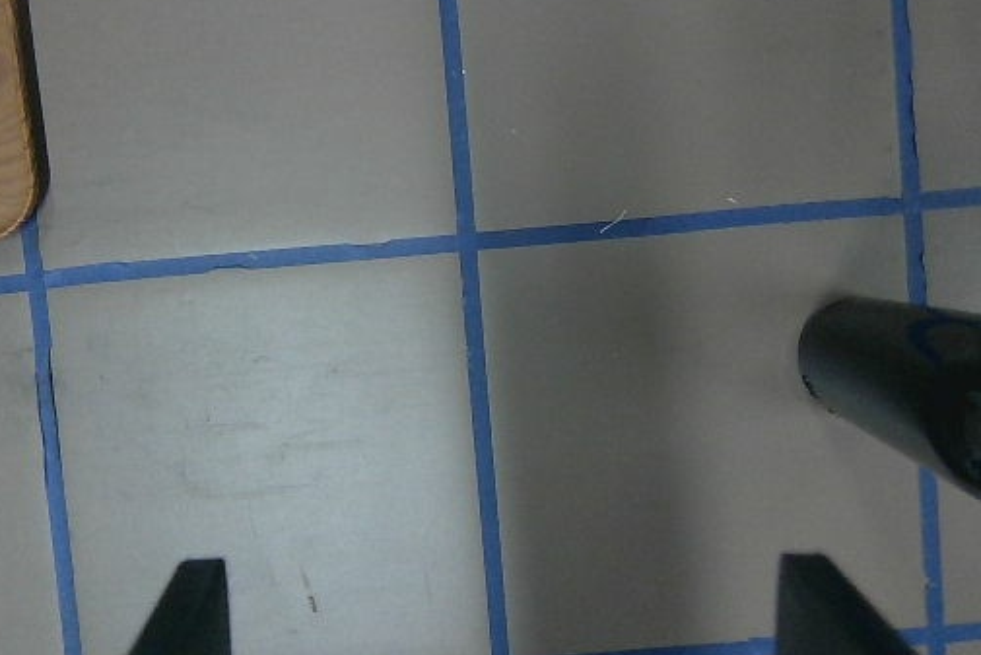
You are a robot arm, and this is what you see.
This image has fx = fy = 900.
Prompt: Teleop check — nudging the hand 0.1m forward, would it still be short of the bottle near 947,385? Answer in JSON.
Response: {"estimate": true}

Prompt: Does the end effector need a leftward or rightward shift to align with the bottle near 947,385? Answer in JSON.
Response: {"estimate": "right"}

